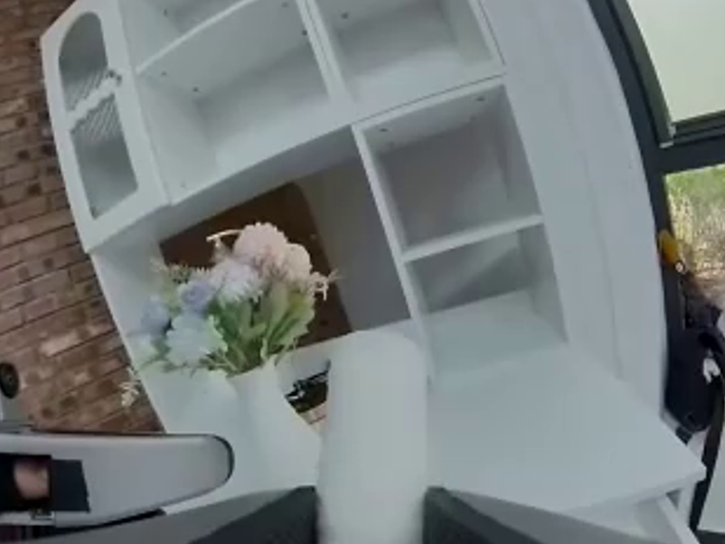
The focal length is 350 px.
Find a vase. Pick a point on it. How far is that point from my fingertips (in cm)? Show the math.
Where the fingertips would meet: pixel (348, 482), depth ≈ 10.7 cm
Vase: pixel (285, 446), depth ≈ 40.4 cm
Ahead = object depth - fingertip depth = 40.4 - 10.7 = 29.7 cm
Right of the fingertips ≈ -9.6 cm
Down from the fingertips ≈ 10.4 cm
Total distance = √(ahead² + right² + down²) = √(29.7² + (-9.6)² + 10.4²) = 32.9 cm
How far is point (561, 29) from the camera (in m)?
0.586
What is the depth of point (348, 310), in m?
1.538
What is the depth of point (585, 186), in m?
0.677
